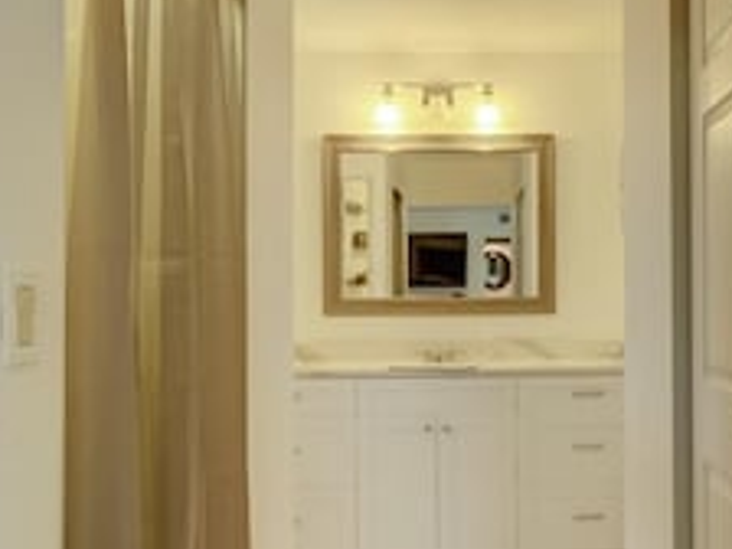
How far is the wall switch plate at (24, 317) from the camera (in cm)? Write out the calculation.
Edge pixels: (21, 269), (24, 365)
Actual size: about 11.1 cm
Apparent size = sqrt((24 - 21)^2 + (365 - 269)^2) = 96 px
Focal length: about 840 px
Depth = focal length * actual size / apparent size = 840 * 11.1 / 96 = 97.1 cm
